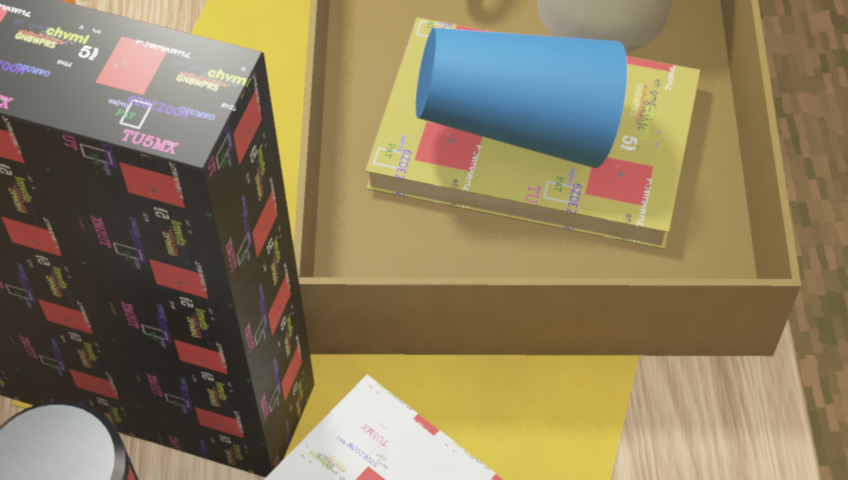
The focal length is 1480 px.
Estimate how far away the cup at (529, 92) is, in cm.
82.6
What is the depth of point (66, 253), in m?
0.64
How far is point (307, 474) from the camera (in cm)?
74.3
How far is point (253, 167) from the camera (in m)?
0.60
